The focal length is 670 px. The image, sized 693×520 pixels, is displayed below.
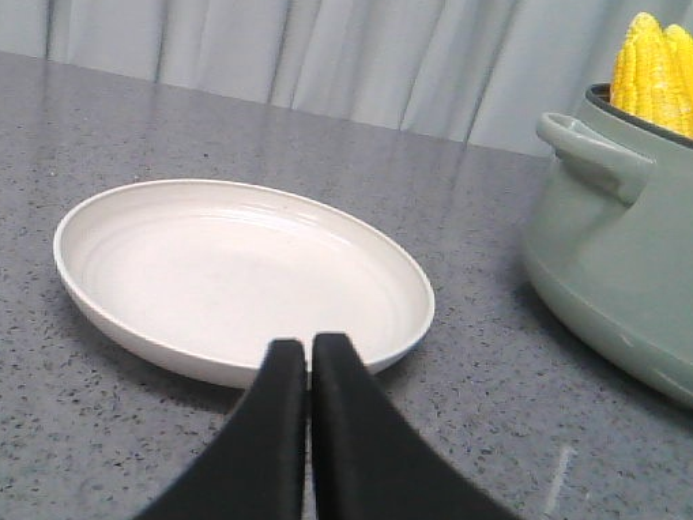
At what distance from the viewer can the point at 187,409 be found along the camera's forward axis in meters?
0.281

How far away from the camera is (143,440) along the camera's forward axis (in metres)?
0.261

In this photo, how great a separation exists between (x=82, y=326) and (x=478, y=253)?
0.974 feet

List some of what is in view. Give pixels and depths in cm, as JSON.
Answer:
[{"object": "white plate", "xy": [240, 270], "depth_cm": 37.7}]

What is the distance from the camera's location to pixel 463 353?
37.6cm

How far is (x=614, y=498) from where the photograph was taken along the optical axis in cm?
30.1

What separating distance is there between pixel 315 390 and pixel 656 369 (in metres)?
0.300

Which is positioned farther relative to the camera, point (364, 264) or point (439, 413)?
point (364, 264)

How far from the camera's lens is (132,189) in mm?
392

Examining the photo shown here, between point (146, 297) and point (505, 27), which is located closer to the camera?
point (146, 297)

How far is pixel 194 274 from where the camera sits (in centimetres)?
36.1

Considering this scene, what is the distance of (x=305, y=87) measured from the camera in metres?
0.763

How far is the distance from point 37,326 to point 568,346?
0.954 ft

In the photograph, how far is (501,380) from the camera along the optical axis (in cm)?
36.0

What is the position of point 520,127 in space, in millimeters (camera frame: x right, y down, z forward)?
(208, -160, 813)

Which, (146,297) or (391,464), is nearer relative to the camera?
(391,464)

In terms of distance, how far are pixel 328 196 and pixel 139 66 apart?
0.337 meters

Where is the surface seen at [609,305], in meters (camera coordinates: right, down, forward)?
(0.135, 0.023, 0.363)
